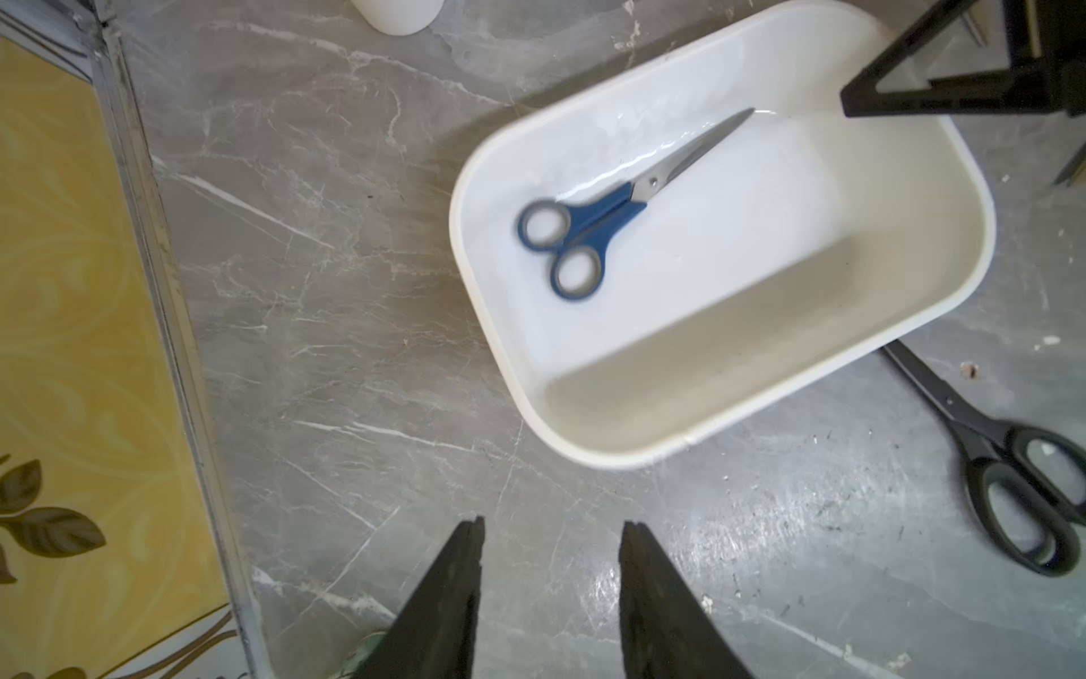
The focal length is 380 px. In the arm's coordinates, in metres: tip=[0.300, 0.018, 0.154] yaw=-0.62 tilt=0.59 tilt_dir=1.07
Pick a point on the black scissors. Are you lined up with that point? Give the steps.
Black scissors: at (993, 442)
Going straight down, the gripper lands at: (565, 441)
Error right in the image ≈ 0.251 m
Error up in the image ≈ 0.000 m
Image right, in the arm's axes = (cos(yaw), sin(yaw)) = (cos(-0.62), sin(-0.62)) = (0.814, -0.581)
Image up, in the arm's axes = (-sin(yaw), cos(yaw)) = (0.581, 0.814)
Move = error right * image right + error up * image up = 0.251 * (0.814, -0.581) + 0.000 * (0.581, 0.814) = (0.204, -0.146) m
New position = tip + move = (0.300, 0.018) + (0.204, -0.146) = (0.504, -0.128) m
Length of the move = sqrt(0.204^2 + (-0.146)^2) = 0.251 m
Lined up (within 0.02 m)? 0.251 >= 0.02, so no
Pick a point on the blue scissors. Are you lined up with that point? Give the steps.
Blue scissors: at (563, 230)
Going straight down, the gripper lands at: (565, 441)
Error right in the image ≈ 0.001 m
Error up in the image ≈ 0.129 m
Image right, in the arm's axes = (cos(yaw), sin(yaw)) = (cos(-0.62), sin(-0.62)) = (0.814, -0.581)
Image up, in the arm's axes = (-sin(yaw), cos(yaw)) = (0.581, 0.814)
Move = error right * image right + error up * image up = 0.001 * (0.814, -0.581) + 0.129 * (0.581, 0.814) = (0.076, 0.104) m
New position = tip + move = (0.300, 0.018) + (0.076, 0.104) = (0.376, 0.122) m
Length of the move = sqrt(0.076^2 + 0.104^2) = 0.129 m
Lined up (within 0.02 m)? 0.129 >= 0.02, so no
